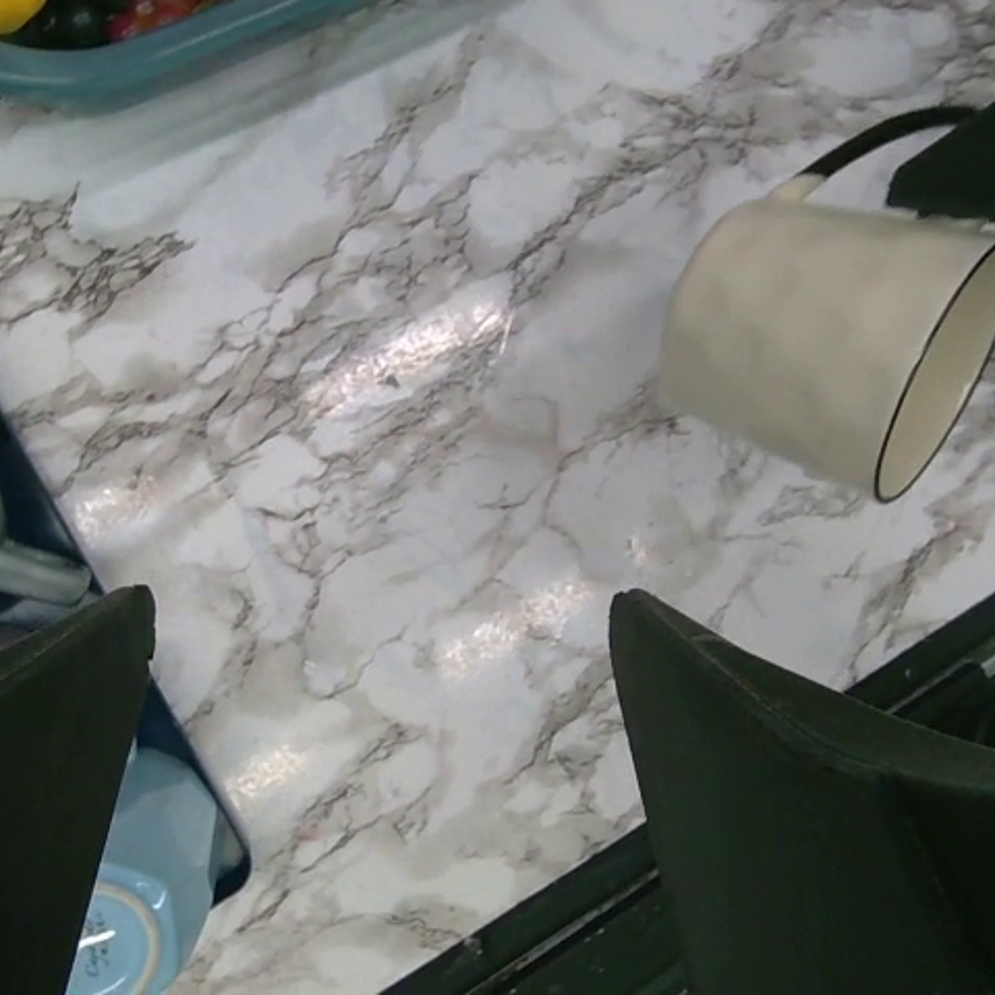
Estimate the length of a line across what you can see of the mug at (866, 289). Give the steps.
Physical size ≈ 10.7 cm
Opposite edges: (720, 221), (992, 348)
Size in the image = √((992 - 720)² + (348 - 221)²) = 300 px
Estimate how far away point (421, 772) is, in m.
0.41
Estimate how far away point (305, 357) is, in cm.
40.5
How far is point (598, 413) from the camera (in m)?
0.44
